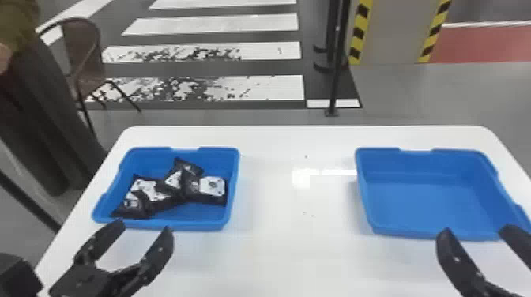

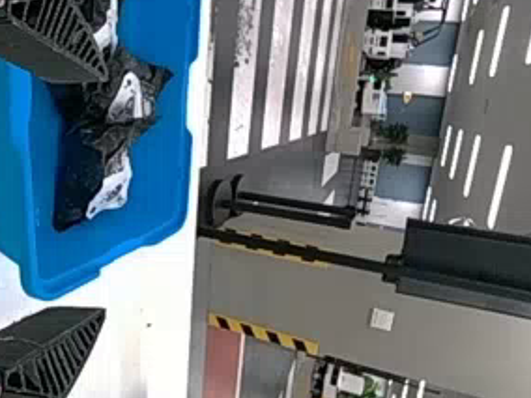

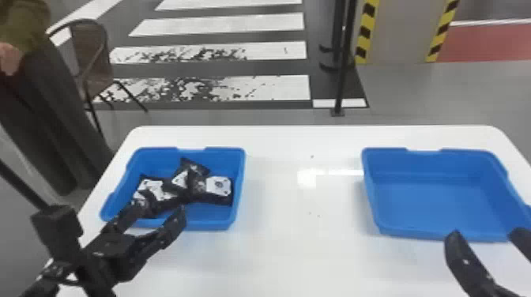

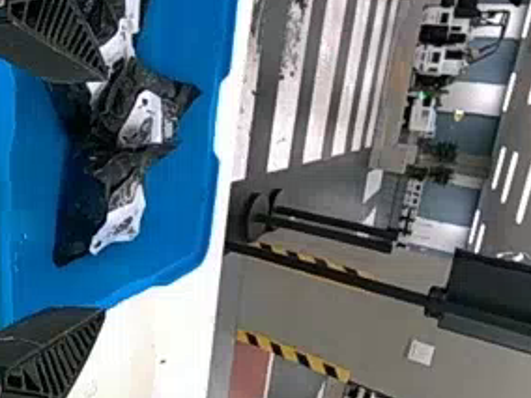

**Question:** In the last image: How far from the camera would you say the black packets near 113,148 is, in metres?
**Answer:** 0.31 m

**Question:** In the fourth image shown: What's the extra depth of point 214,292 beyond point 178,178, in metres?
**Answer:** 0.23 m

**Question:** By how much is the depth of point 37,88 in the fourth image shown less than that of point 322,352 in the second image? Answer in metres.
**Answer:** 2.37 m

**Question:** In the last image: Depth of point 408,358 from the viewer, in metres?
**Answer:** 2.38 m

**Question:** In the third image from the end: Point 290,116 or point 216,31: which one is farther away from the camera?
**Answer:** point 290,116

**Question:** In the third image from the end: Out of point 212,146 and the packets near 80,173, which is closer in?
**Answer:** the packets near 80,173

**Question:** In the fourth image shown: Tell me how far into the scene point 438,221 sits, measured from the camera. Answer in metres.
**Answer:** 11.34 m

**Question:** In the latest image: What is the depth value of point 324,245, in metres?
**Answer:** 2.83 m

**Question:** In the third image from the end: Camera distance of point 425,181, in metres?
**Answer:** 10.76 m

